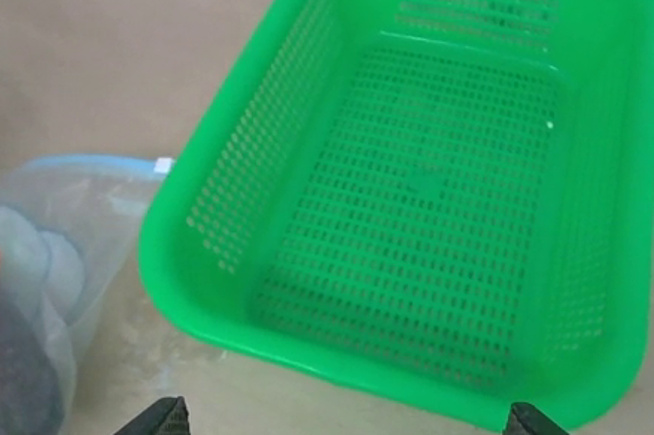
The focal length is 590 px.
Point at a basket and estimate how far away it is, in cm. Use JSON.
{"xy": [401, 213], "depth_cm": 42.9}
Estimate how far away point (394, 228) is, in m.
0.42
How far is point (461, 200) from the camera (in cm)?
43.3
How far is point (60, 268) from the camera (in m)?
0.42
